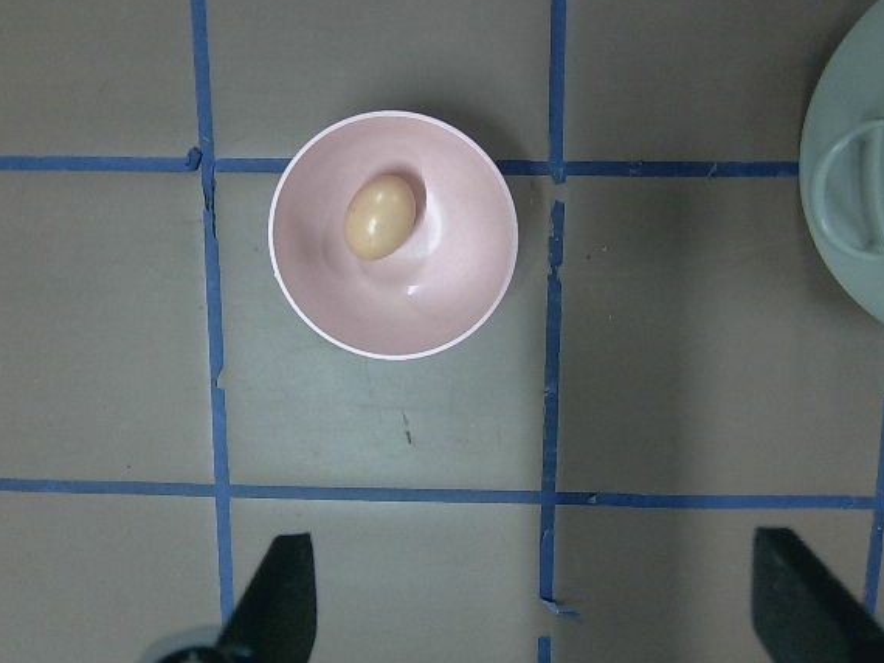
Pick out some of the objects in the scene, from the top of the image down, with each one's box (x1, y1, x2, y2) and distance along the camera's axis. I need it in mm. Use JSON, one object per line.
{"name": "pink bowl", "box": [268, 112, 518, 360], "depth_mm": 476}
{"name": "brown egg", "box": [344, 175, 416, 259], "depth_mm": 456}

